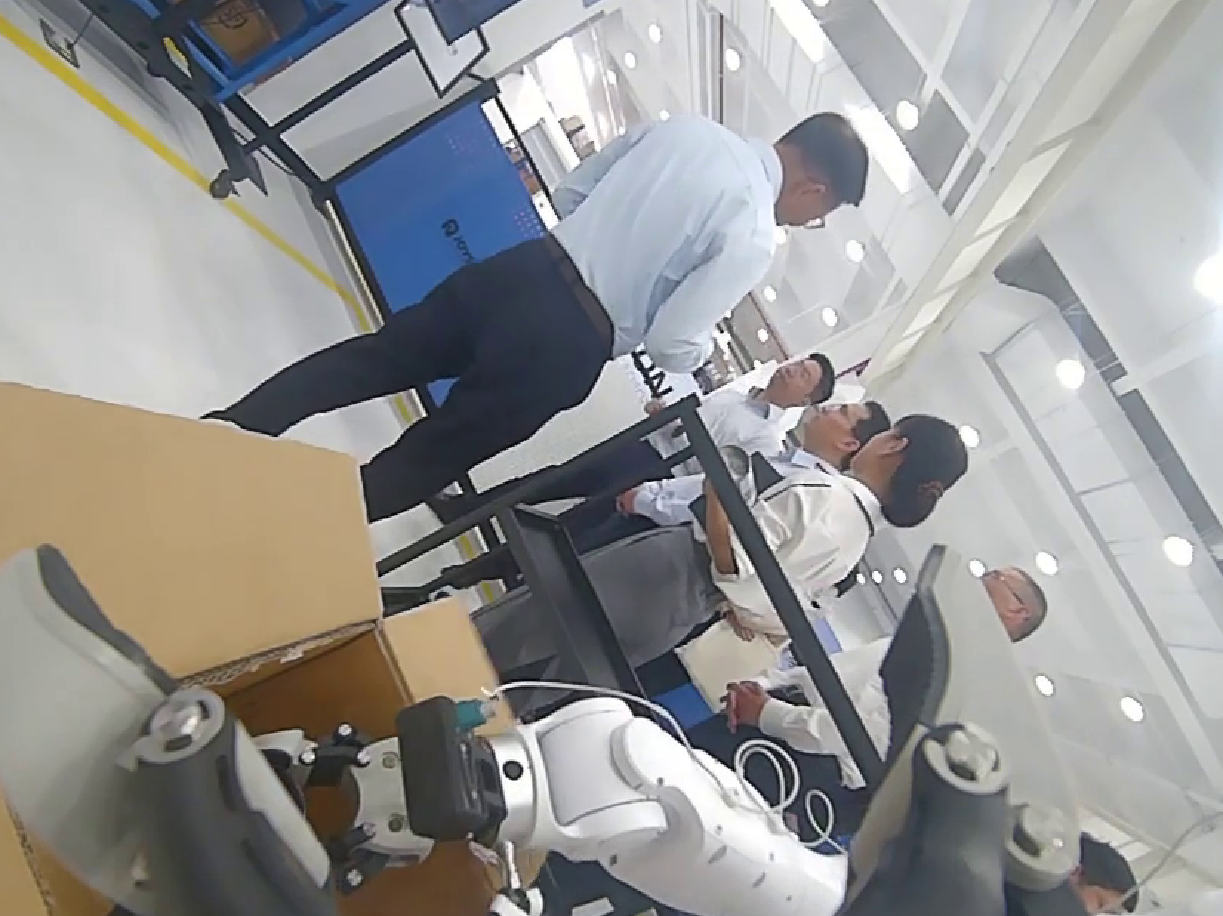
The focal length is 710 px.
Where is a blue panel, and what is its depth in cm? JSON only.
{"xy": [434, 228], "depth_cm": 346.7}
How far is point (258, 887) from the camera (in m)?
0.066
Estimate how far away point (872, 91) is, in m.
5.164
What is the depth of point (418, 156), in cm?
350.1
